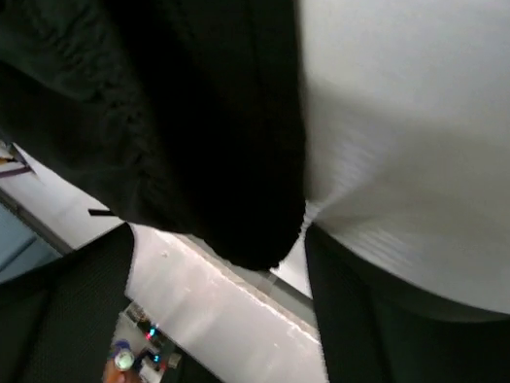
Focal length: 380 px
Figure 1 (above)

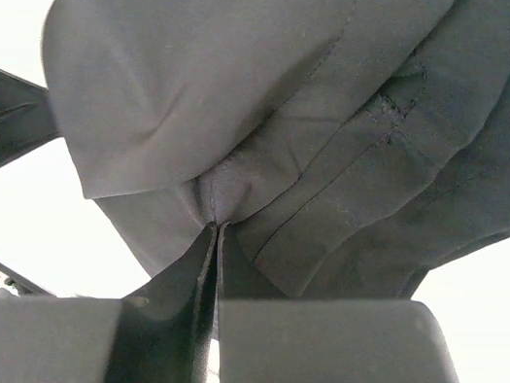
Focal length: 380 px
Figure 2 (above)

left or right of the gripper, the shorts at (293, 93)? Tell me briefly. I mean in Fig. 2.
Right, no doubt.

